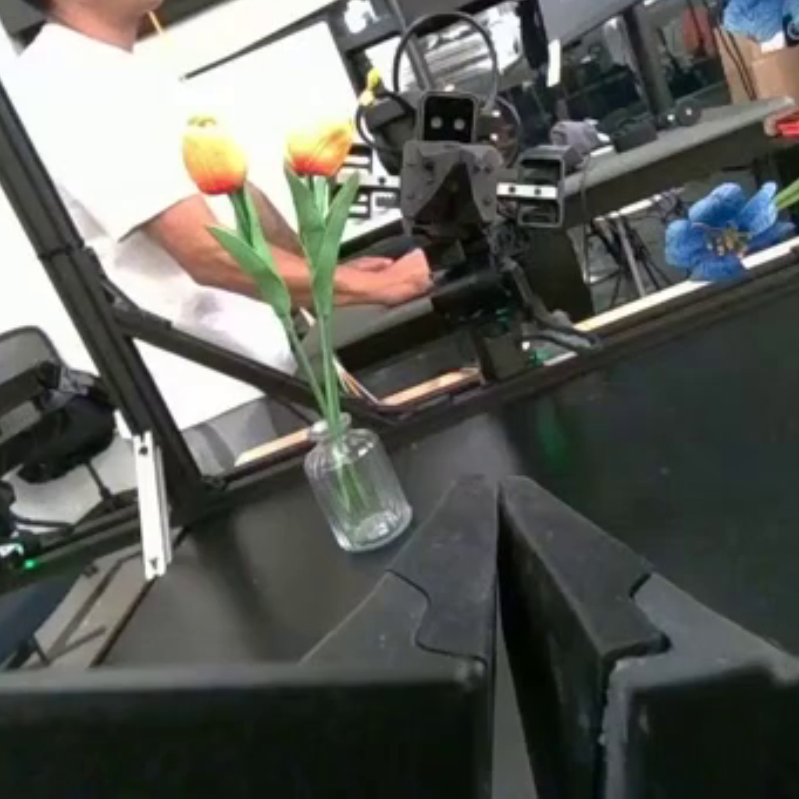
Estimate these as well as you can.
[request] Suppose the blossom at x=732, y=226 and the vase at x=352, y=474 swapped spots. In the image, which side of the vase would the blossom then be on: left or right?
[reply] Left
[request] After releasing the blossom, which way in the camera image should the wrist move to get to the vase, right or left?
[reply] Left
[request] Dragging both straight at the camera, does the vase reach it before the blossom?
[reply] No
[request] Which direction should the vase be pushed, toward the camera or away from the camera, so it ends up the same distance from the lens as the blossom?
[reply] Toward the camera
